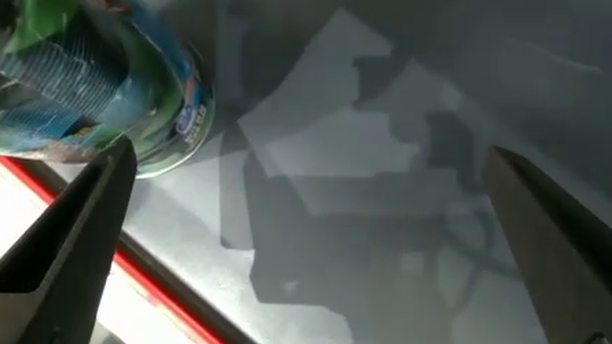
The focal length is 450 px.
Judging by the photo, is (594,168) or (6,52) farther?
(594,168)

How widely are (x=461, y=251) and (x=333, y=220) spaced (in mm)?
61

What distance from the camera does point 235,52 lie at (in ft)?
0.723

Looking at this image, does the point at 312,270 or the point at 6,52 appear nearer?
the point at 6,52

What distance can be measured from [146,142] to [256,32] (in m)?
0.092

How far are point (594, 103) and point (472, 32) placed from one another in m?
0.067

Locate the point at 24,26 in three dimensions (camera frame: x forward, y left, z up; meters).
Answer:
(0.083, 0.054, 0.028)

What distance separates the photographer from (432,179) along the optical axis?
215 mm

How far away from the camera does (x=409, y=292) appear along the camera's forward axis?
209mm

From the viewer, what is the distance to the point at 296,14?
0.223 metres

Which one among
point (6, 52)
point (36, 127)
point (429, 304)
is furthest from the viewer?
point (429, 304)

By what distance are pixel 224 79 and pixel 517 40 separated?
0.145 meters

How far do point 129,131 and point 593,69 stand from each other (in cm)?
21.5

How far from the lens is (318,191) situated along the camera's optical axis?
0.700ft

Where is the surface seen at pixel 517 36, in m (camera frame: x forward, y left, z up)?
(0.224, -0.103, 0.066)

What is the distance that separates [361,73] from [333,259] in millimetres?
90

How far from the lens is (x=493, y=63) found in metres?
0.222

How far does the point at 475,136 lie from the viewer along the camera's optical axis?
0.218 metres

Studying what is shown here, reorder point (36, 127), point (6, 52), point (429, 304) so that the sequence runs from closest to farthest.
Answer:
point (6, 52) < point (36, 127) < point (429, 304)

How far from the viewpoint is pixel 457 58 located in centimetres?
22.2

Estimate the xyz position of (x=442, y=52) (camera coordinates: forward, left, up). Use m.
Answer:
(0.222, -0.066, 0.058)

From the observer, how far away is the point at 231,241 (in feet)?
0.691

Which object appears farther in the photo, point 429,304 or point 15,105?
point 429,304
